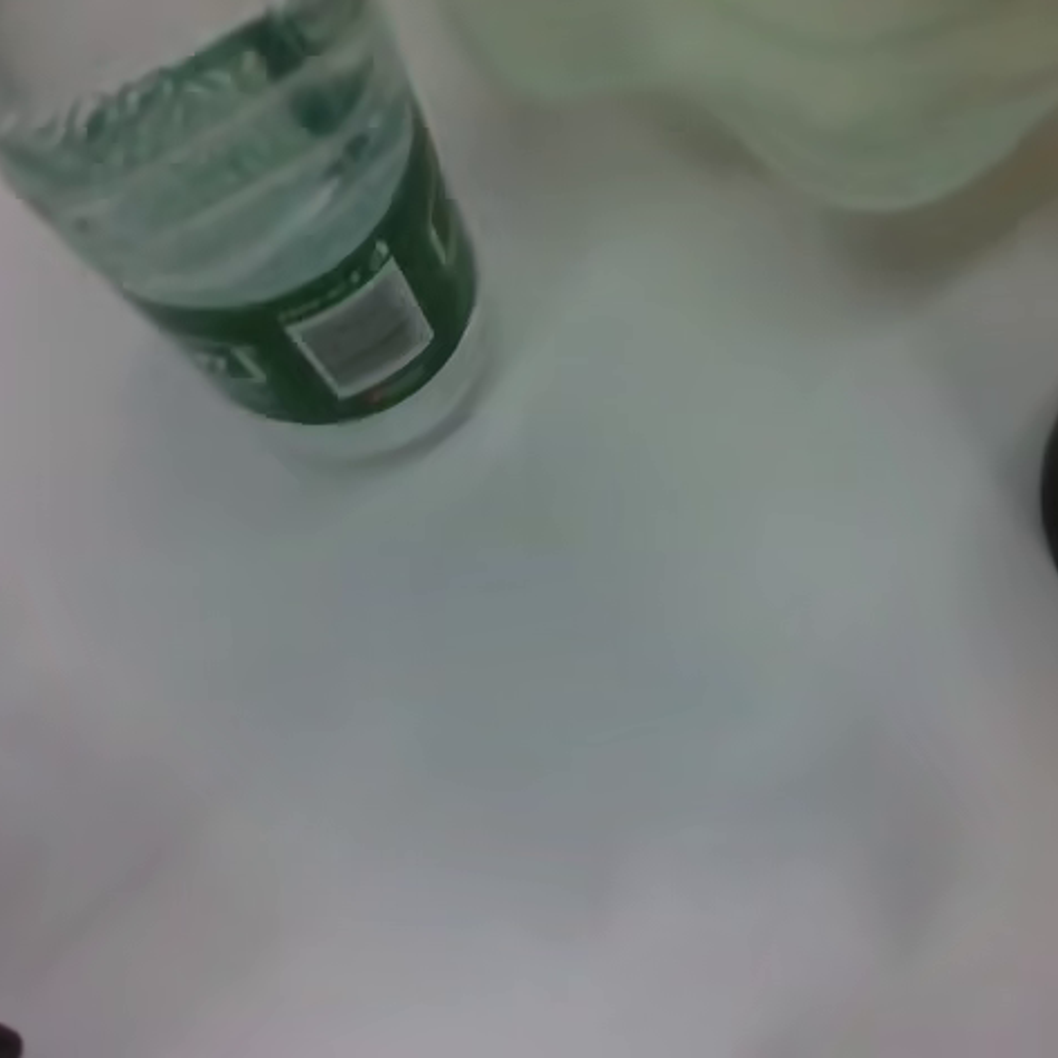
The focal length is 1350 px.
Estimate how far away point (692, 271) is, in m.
0.292
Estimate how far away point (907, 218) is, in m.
0.291
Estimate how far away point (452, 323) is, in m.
0.252
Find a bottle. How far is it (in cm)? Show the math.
Pixel: (222, 142)
Endpoints: (74, 248), (421, 116)
Apparent size = √((421 − 74)² + (248 − 116)²) = 371 px
True size ≈ 5.6 cm
Distance = focal length × true size / apparent size = 1350 × 5.6 / 371 = 20.4 cm
